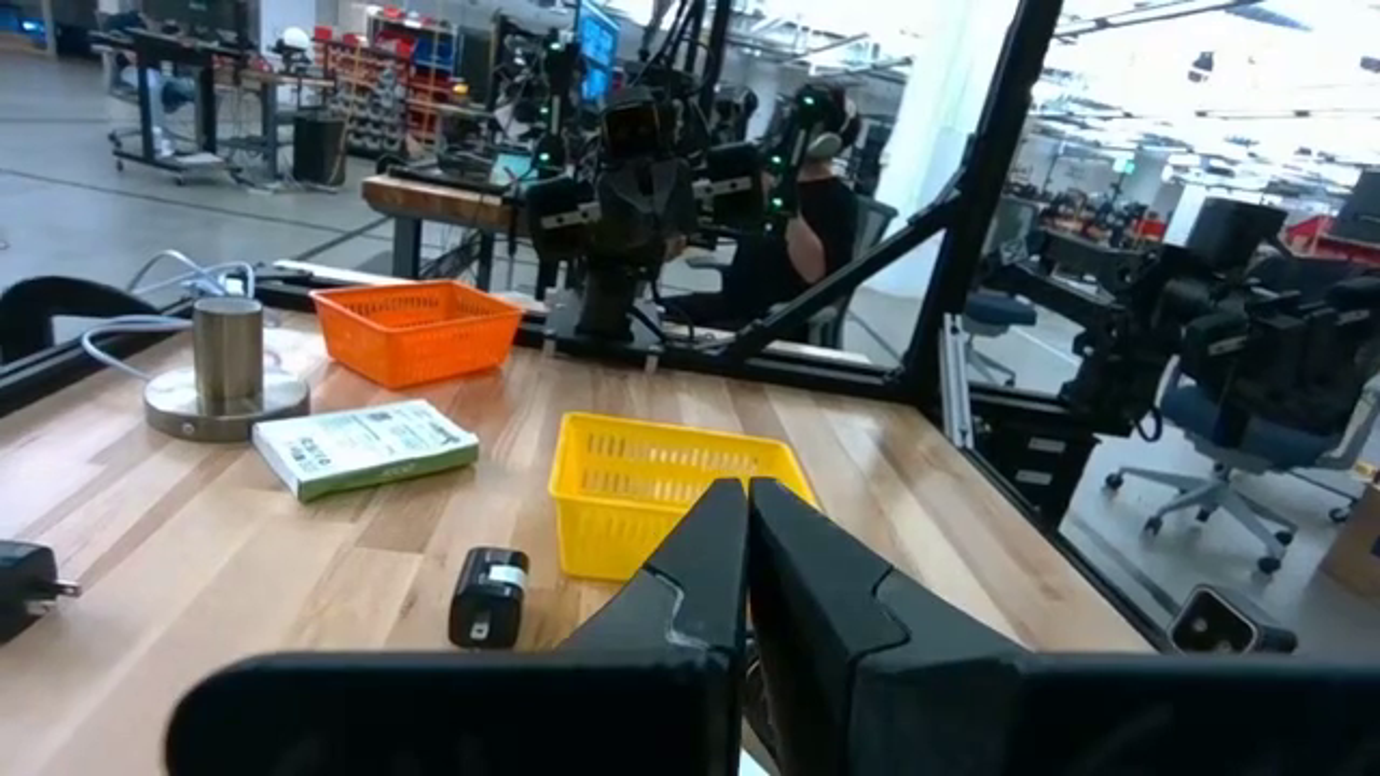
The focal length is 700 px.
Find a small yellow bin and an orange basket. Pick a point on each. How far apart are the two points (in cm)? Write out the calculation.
Small yellow bin: pixel (635, 470), depth: about 48.7 cm
Orange basket: pixel (415, 333), depth: about 57.8 cm
Offset in the image plane: about 21.7 cm
Depth offset = 57.8 - 48.7 = 9.1 cm
Distance = sqrt(offset in the image plane^2 + depth offset^2) = sqrt(21.7^2 + 9.1^2) = 23.5 cm
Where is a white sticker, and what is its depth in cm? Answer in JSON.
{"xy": [509, 574], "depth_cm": 34.1}
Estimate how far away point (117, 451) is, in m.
0.425
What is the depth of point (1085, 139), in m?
3.820
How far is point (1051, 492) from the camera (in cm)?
89.1
